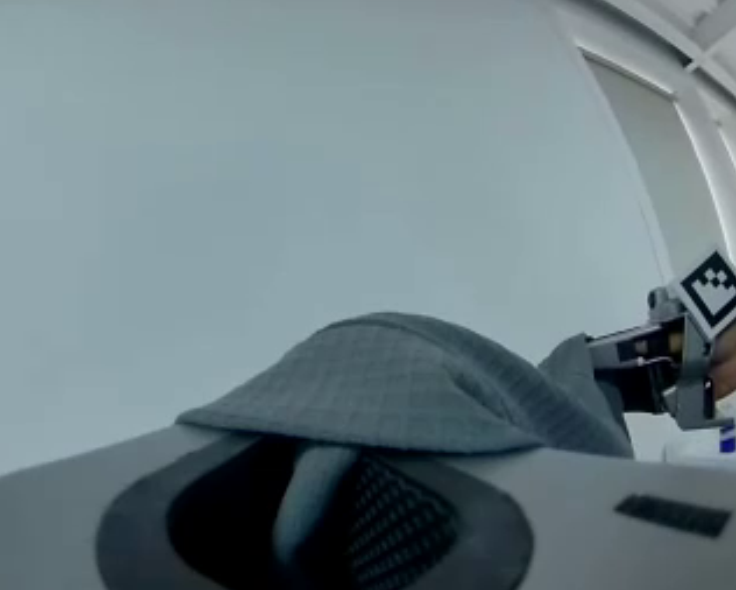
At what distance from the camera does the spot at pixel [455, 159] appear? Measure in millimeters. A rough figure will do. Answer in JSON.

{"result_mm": 819}

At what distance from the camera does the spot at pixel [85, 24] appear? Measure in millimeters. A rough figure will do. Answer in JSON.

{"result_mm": 517}

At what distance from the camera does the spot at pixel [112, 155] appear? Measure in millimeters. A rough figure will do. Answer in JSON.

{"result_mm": 529}

